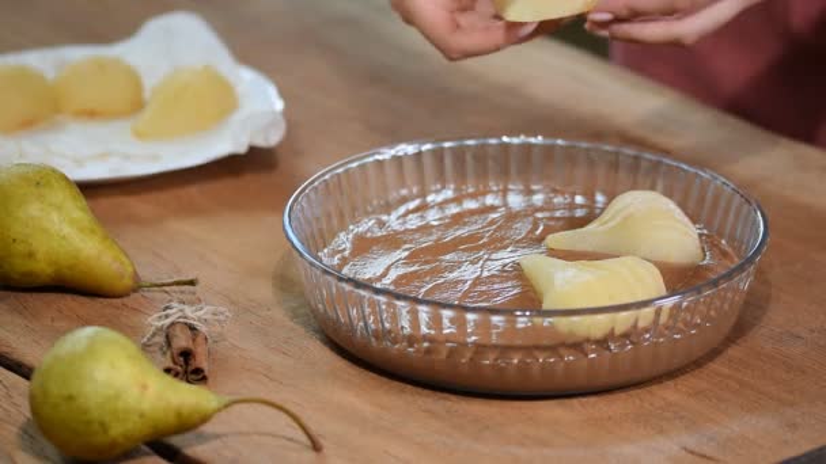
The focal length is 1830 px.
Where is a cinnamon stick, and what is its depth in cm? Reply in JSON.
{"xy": [199, 360], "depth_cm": 106.0}
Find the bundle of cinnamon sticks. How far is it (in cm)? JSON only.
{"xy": [186, 353], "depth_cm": 106.7}
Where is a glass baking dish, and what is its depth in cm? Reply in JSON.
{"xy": [516, 333], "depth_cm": 100.9}
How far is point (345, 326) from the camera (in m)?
1.06
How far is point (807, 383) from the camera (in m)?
1.06
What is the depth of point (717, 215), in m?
1.19
